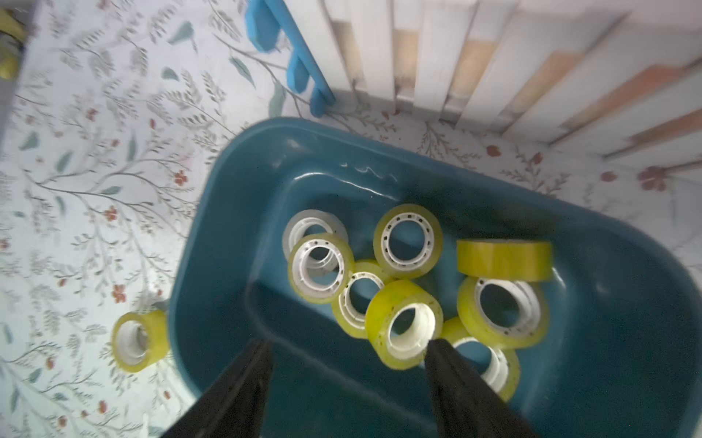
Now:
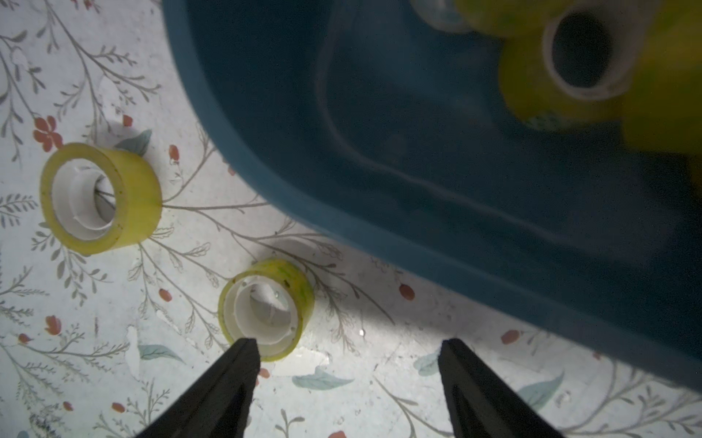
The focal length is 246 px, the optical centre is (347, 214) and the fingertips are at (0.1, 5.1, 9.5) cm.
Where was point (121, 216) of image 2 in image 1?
[150, 348]
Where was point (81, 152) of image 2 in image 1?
[134, 317]
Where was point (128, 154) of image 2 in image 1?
[158, 312]
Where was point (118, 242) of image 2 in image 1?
[147, 363]
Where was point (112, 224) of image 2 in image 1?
[145, 354]
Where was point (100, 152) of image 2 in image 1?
[143, 318]
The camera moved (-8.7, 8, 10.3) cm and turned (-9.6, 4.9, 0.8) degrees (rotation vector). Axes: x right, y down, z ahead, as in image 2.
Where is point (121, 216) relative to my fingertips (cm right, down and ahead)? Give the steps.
In image 1: (150, 348)
Lens distortion: small, but non-square pixels can throw off triangulation
Estimated depth ≈ 11.5 cm
Right of the camera = (x - centre x) · depth / focal length = (121 - 347) · 11.5 / 246 = -10.6 cm
Down from the camera = (y - centre y) · depth / focal length = (216 - 214) · 11.5 / 246 = 0.1 cm
From the fingertips = (right, down, depth) - fingertips = (-10.6, 0.1, 11.5) - (0.1, 5.1, 9.5) = (-10.7, -5.0, 2.0) cm
Between the fingers? no
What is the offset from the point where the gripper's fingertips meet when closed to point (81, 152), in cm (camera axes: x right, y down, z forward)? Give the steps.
In image 1: (134, 317)
Lens distortion: small, but non-square pixels can throw off triangulation
Estimated depth ≈ 11.3 cm
Right of the camera ≈ -12.3 cm
Down from the camera ≈ -2.7 cm
From the fingertips = (right, down, depth) - fingertips = (-12.3, -2.7, 11.3) - (0.1, 5.1, 9.5) = (-12.4, -7.8, 1.8) cm
Between the fingers? no
